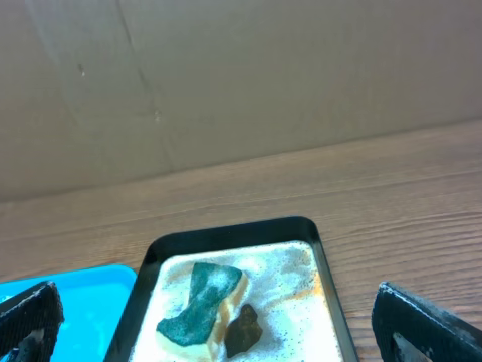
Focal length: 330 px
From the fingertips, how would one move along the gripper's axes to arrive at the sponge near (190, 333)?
2.1 cm left, 15.2 cm down and 11.7 cm forward
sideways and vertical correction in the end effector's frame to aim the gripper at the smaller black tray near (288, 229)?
8.1 cm right and 13.1 cm down
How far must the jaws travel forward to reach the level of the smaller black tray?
23.8 cm
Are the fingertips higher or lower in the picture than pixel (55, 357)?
higher
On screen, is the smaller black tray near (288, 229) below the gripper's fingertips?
no
